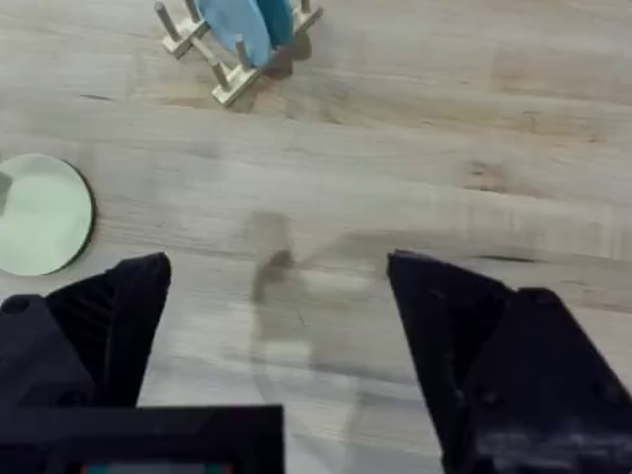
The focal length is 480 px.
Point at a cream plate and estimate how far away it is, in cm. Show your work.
Location: (33, 215)
Endpoints: (15, 274), (52, 155)
Size in pixels = √((52 - 15)² + (274 - 155)²) = 125 px
True size ≈ 11.7 cm
Distance = focal length · true size / size in pixels = 480 · 11.7 / 125 = 44.9 cm
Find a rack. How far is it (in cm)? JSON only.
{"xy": [238, 82], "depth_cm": 43.7}
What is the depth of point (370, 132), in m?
0.441
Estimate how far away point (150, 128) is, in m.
0.455
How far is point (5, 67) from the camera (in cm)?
46.8
